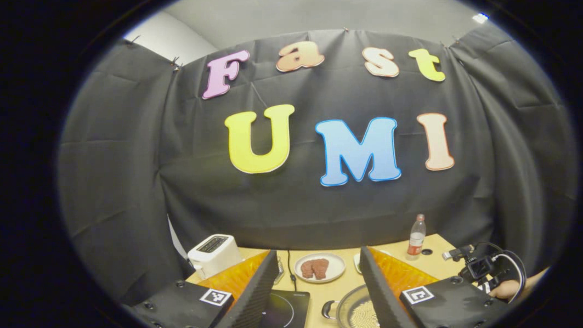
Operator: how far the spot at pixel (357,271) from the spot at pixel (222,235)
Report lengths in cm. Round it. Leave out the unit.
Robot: 65
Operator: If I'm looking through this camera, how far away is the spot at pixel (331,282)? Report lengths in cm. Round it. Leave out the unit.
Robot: 53
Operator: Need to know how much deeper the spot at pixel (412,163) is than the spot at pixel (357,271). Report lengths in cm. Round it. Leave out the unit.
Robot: 14
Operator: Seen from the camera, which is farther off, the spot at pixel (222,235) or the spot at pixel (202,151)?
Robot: spot at pixel (202,151)
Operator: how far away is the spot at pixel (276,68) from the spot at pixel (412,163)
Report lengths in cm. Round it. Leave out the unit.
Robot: 91
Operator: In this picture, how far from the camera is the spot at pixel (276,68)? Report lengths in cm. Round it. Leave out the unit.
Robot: 84
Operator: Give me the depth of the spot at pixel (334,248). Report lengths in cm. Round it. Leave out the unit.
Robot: 79
